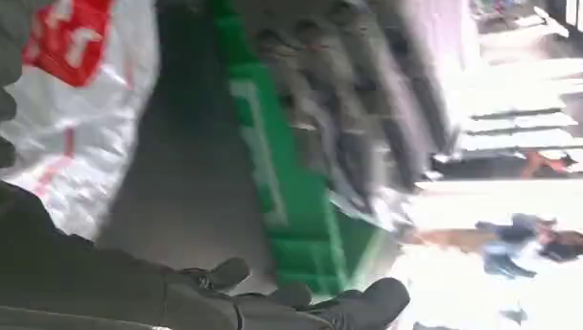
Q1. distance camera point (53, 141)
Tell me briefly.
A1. The distance from the camera to point (53, 141) is 10.5 in.

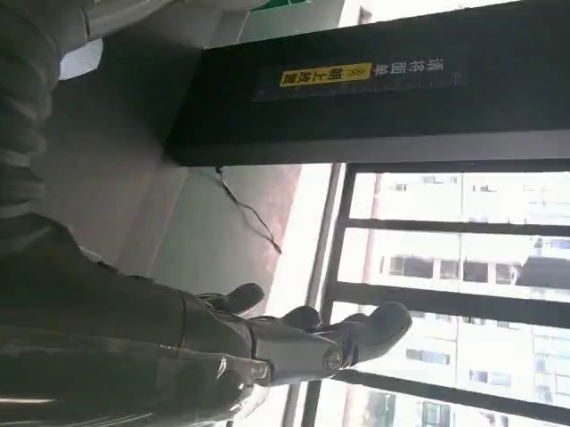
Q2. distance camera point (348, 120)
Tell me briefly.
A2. The distance from the camera to point (348, 120) is 13.3 in.

